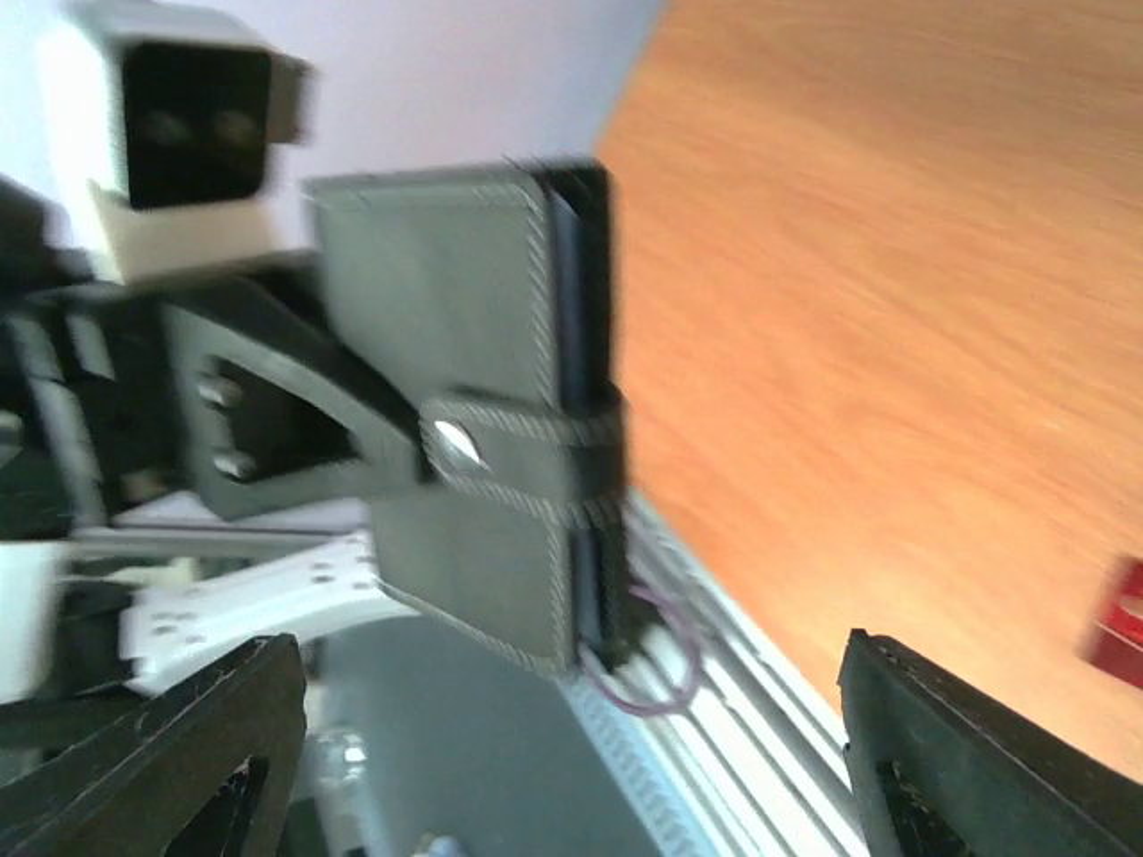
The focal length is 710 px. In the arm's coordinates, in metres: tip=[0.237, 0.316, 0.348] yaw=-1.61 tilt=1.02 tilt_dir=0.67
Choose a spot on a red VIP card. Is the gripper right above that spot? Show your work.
Red VIP card: pixel (1117, 650)
Spot straight below the gripper: (1114, 621)
Offset right in the image: about -0.001 m
Offset up in the image: about -0.013 m
Image right, in the arm's axes = (cos(yaw), sin(yaw)) = (cos(-1.61), sin(-1.61)) = (-0.039, -0.999)
Image up, in the arm's axes = (-sin(yaw), cos(yaw)) = (0.999, -0.039)
Move = offset right * image right + offset up * image up = -0.001 * (-0.039, -0.999) + (-0.013) * (0.999, -0.039) = (-0.013, 0.002) m
New position = tip + move = (0.237, 0.316) + (-0.013, 0.002) = (0.224, 0.318) m
Length of the move = sqrt((-0.013)^2 + 0.002^2) = 0.013 m
Lined up (within 0.02 m)? 0.013 < 0.02, so yes
